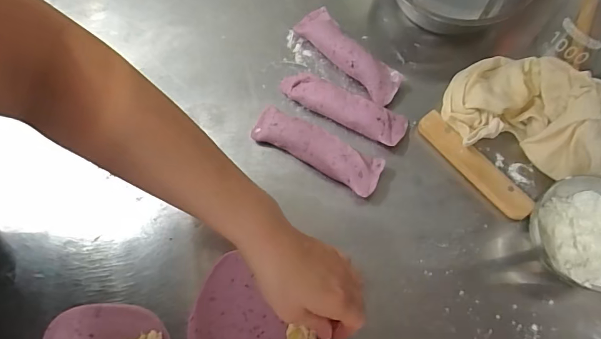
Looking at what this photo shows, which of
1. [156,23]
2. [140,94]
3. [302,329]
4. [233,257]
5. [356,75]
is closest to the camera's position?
[140,94]

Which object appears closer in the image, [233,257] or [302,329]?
[302,329]

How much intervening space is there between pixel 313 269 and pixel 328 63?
0.279 metres

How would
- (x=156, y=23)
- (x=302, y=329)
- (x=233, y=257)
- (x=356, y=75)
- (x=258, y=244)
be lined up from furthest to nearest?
(x=156, y=23) → (x=356, y=75) → (x=233, y=257) → (x=302, y=329) → (x=258, y=244)

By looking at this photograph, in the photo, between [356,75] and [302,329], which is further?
[356,75]

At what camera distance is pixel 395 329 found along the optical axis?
0.397 metres

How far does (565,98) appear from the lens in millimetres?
425

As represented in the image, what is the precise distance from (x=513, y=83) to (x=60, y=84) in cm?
43.3

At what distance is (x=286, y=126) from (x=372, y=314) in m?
0.217

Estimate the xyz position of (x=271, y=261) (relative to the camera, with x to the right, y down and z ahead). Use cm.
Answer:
(-2.3, 7.3, 32.2)

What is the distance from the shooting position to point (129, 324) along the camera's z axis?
1.310 ft

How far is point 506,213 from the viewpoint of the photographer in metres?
0.424

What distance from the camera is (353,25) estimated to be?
546mm

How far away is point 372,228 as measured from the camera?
17.21 inches

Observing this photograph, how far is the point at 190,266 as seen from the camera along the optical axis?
423 millimetres

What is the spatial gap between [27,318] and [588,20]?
65.7cm

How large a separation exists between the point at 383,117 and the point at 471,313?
220mm

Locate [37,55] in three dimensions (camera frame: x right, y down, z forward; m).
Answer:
(-0.156, -0.067, 0.240)

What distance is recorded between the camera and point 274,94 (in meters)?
0.501

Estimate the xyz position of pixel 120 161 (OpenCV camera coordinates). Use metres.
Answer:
(-0.128, -0.006, 0.287)

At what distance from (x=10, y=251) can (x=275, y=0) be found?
44.0 cm

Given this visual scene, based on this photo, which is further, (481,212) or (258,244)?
(481,212)

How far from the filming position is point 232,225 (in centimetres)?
31.2
